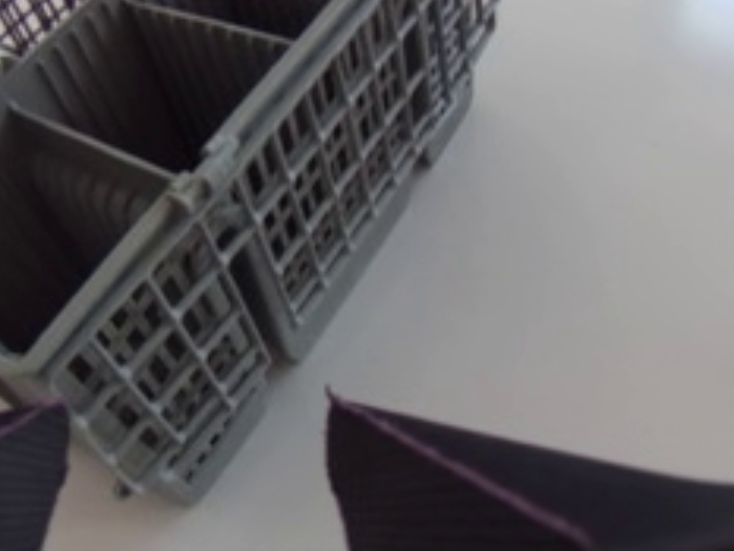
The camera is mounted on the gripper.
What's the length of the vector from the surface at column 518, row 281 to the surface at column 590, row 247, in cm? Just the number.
3.3
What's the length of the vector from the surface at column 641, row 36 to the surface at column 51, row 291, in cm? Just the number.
29.3
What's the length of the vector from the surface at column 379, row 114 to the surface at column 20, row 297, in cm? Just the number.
12.7
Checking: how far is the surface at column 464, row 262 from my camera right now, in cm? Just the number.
26.8
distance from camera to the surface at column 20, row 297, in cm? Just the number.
20.5
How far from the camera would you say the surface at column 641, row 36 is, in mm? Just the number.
326
